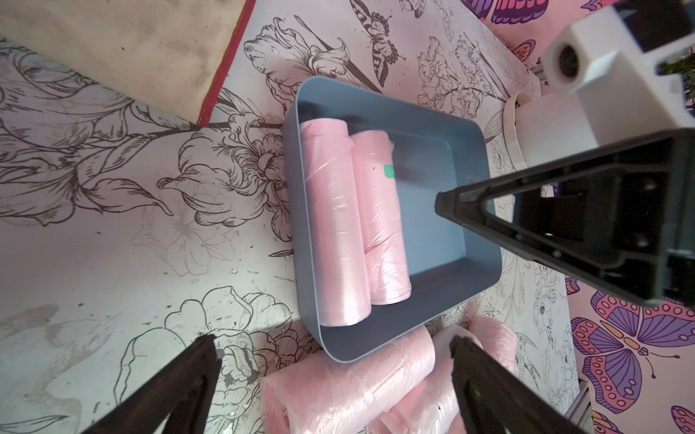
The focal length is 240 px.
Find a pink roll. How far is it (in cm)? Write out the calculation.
Location: (373, 160)
Edges: (369, 131), (391, 303)
Span in the image = sqrt((391 - 369)^2 + (303 - 131)^2) = 173 px
Physical span: about 12.3 cm
Depth = focal length * physical span / span in the image = 240 * 12.3 / 173 = 17.1 cm
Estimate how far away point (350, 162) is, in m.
0.172
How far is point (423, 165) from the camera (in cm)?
29.4
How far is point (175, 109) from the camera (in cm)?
14.7
